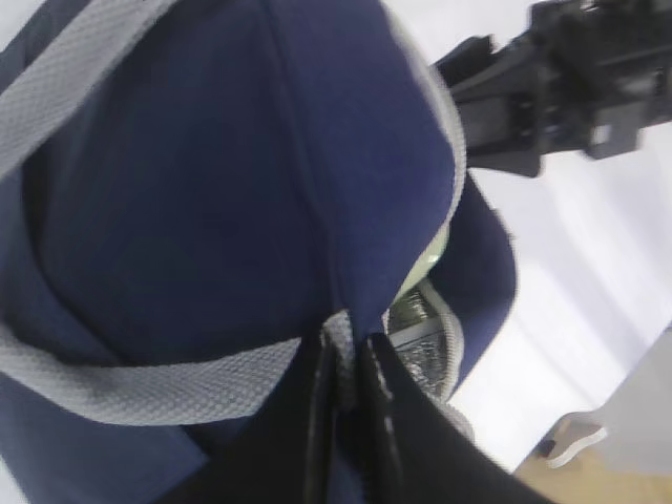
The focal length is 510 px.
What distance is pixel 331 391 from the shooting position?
0.317 feet

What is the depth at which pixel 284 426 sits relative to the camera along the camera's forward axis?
7.9 cm

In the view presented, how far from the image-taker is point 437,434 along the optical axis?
3.03 inches

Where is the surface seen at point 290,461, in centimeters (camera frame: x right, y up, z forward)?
(-0.6, -3.0, 6.9)

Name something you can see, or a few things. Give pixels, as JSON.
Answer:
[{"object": "bag", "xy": [209, 179]}]

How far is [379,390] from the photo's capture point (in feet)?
0.291

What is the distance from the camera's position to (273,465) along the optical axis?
69mm

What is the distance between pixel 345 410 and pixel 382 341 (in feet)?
0.053

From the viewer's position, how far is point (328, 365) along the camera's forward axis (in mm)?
98

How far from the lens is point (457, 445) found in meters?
0.074

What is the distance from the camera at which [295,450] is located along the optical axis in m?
0.072

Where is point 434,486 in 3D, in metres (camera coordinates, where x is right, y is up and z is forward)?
(0.012, -0.030, 0.063)
